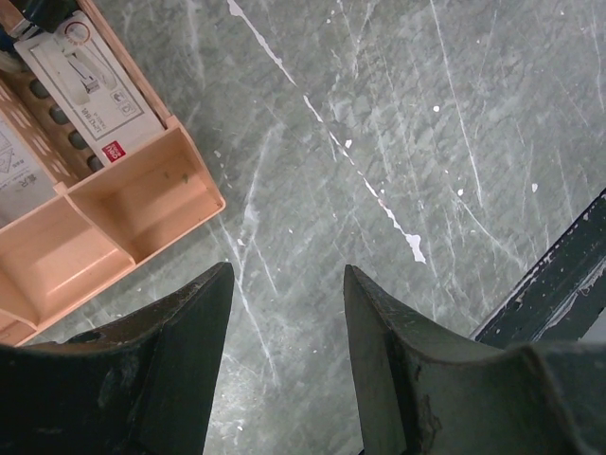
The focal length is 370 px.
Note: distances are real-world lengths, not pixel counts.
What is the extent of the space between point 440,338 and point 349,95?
1.100ft

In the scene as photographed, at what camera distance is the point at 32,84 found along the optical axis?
11.32 inches

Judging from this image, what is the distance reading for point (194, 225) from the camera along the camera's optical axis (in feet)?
0.984

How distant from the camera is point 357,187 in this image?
0.376 meters

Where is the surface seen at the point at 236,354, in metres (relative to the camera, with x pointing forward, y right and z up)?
(0.345, -0.061, -0.116)

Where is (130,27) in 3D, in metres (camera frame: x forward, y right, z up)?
(0.314, -0.147, 0.173)

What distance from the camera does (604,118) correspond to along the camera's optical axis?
471 mm

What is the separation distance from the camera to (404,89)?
0.389 m

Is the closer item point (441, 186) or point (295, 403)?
point (295, 403)

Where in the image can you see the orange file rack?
(115,223)

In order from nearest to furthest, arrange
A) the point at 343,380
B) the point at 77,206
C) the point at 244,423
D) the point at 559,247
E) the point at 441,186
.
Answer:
the point at 77,206 < the point at 244,423 < the point at 343,380 < the point at 441,186 < the point at 559,247

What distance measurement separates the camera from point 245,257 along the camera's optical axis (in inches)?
13.59

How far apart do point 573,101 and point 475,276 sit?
257 millimetres

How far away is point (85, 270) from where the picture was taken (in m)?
0.285

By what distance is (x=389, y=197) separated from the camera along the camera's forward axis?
0.386m

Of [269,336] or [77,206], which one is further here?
[269,336]

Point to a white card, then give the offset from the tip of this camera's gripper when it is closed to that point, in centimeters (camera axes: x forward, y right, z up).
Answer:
(80, 80), offset (12.0, -16.3, 12.9)

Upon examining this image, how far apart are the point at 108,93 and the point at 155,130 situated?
0.137 feet

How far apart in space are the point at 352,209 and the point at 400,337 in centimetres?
30.3
